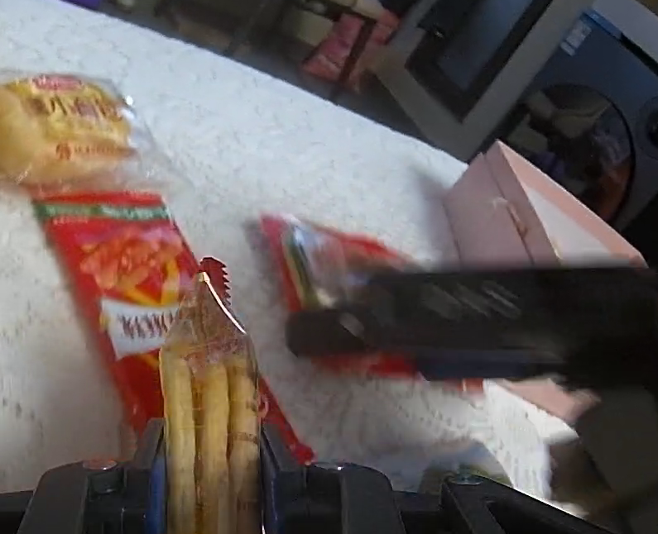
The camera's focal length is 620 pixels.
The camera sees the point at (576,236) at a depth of 51.2 centimetres.
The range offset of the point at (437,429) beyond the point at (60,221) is 6.1 centimetres.
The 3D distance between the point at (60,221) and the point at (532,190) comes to 38.1 centimetres.
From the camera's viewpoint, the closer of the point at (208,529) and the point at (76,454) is the point at (208,529).
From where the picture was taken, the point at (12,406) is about 16.5 centimetres away.
